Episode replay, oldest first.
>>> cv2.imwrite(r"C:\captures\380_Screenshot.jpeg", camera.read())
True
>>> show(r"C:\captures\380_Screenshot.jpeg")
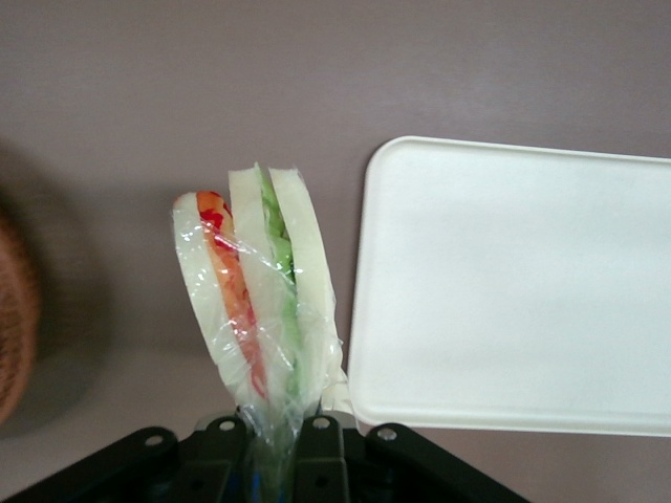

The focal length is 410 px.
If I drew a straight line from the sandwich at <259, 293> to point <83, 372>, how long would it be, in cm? 33.7 centimetres
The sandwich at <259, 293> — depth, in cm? 13.2 centimetres
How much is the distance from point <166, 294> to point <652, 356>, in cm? 46.4 centimetres
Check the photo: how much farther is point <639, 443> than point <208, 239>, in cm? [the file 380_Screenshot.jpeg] 28.2 centimetres
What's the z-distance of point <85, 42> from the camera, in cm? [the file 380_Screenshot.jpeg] 30.9 centimetres
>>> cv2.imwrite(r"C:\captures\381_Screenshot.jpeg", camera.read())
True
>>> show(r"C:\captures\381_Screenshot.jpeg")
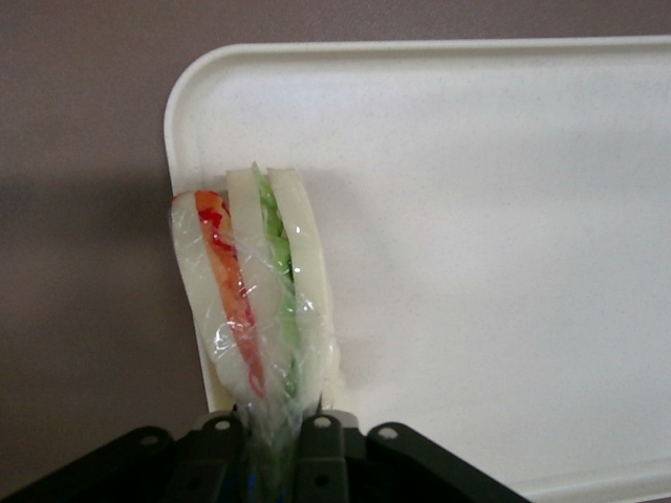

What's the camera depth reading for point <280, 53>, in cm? 16.8 centimetres
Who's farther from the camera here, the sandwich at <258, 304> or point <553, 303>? Point <553, 303>
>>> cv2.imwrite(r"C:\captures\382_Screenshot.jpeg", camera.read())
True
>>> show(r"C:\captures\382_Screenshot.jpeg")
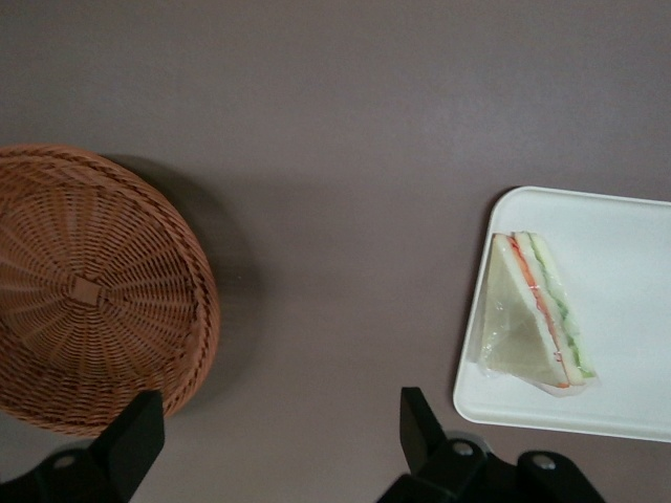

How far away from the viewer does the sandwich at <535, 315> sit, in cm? 36.5 centimetres
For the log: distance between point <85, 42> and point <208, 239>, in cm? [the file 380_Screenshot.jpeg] 27.7 centimetres
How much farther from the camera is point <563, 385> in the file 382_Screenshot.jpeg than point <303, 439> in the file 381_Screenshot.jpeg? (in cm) 21.1 centimetres
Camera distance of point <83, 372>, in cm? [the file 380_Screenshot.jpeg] 37.6 centimetres
